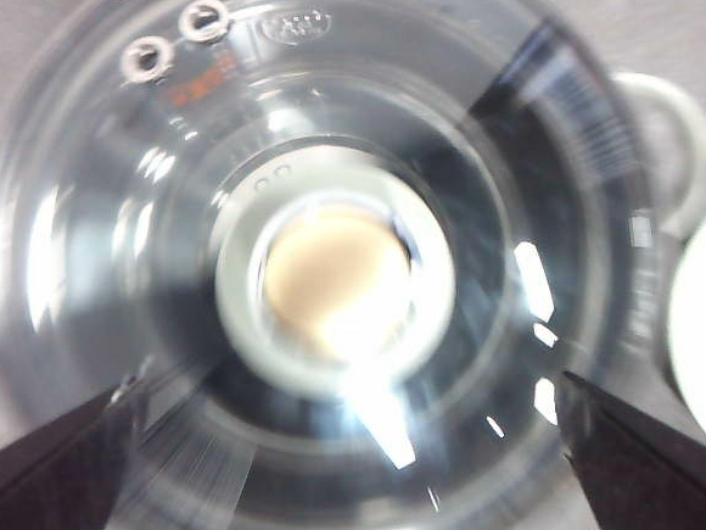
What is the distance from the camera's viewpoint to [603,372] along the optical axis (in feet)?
0.688

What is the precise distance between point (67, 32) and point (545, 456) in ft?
0.755

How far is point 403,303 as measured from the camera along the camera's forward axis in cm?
14.6

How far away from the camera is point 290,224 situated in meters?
0.144

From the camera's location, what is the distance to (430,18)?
0.679ft

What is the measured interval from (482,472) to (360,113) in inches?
7.04

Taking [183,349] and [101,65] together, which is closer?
[101,65]

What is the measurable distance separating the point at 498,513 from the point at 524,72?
6.58 inches

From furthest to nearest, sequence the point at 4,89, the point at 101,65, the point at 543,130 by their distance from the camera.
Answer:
the point at 4,89
the point at 543,130
the point at 101,65

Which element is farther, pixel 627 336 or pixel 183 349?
pixel 183 349

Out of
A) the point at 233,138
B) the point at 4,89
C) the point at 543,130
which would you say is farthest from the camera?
the point at 4,89

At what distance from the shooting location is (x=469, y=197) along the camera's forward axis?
0.296 meters

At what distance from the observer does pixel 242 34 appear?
0.200m

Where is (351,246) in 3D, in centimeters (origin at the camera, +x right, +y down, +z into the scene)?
(0.0, -0.5, 14.4)

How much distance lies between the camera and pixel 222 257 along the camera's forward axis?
0.169 m

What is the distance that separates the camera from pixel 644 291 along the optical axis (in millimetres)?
205

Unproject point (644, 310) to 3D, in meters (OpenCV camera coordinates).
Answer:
(0.108, 0.017, 0.205)

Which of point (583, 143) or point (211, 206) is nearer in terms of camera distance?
point (583, 143)

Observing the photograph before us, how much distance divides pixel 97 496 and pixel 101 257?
0.158 metres

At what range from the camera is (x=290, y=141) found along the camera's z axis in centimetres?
29.3

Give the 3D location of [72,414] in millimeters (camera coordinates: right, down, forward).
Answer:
(-52, 28, 105)

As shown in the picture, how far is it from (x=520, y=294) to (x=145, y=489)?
18.7cm

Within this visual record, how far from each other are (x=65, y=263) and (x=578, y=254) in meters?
0.204
